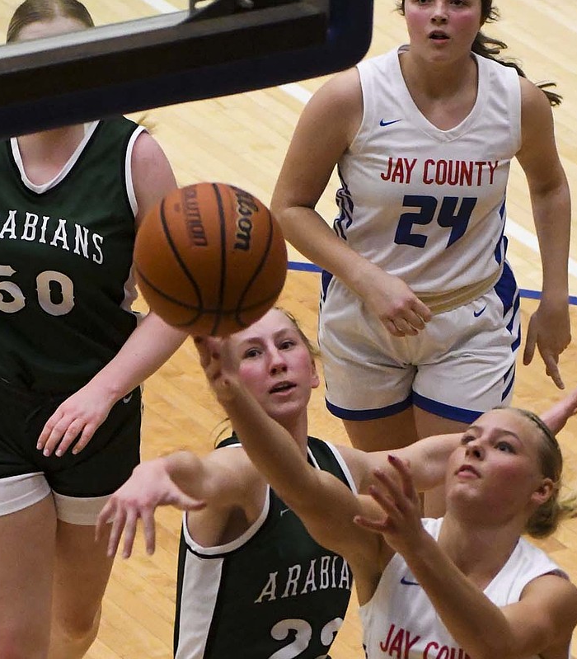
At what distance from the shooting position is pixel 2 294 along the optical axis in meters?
9.59

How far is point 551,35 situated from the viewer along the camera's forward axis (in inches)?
758

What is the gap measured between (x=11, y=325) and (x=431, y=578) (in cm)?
235

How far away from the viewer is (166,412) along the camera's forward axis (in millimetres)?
14043

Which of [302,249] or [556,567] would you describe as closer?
[556,567]

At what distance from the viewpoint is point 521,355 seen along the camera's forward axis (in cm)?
1506

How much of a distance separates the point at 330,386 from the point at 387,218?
664 mm

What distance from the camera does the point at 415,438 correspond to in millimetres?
11312

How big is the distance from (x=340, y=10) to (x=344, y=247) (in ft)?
10.1

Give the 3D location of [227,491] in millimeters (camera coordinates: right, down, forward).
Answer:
(-118, 315, 8297)

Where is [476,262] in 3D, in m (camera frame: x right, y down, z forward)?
(0.48, -0.17, 10.97)

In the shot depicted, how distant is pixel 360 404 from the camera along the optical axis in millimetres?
11223

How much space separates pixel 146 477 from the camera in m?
7.63

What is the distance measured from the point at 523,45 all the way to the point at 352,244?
8065mm

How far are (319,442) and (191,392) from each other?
549cm

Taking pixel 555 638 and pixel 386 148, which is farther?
pixel 386 148

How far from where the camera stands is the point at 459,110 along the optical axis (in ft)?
35.6

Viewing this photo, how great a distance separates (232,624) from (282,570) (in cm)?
15

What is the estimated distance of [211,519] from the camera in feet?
27.8

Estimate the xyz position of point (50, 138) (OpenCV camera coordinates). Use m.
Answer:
(-0.54, -0.44, 9.68)

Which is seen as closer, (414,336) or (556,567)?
(556,567)
